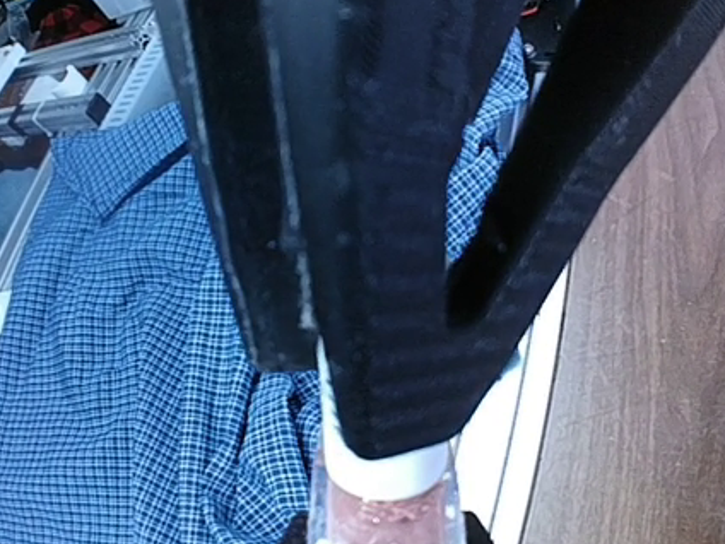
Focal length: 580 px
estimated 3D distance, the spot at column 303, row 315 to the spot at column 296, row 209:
1.0 in
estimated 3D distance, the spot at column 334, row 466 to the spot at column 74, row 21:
46.4 in
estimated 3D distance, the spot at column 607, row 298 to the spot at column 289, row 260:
11.9 in
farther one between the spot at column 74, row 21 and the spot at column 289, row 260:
the spot at column 74, row 21
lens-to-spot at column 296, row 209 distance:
1.8 in
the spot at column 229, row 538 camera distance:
10.4 in
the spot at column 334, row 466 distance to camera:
2.7 in
